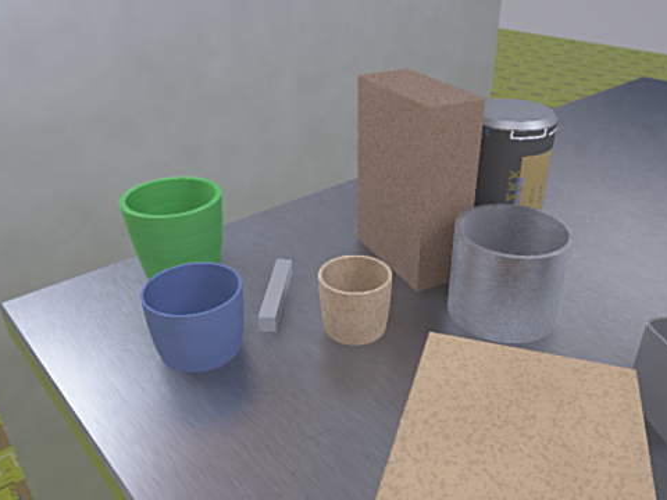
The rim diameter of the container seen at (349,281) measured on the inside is 43 millimeters.
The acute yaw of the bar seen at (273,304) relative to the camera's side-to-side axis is 85 deg.
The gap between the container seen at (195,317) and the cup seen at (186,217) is 36 millimeters.
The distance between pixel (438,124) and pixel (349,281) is 121 millimeters.
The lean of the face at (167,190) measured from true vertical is 4 deg.
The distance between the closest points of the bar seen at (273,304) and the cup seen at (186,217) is 44 millimeters.
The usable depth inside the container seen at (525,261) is 62 millimeters.
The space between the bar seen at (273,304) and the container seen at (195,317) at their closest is 10 millimeters.
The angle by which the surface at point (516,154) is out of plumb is 0 deg.
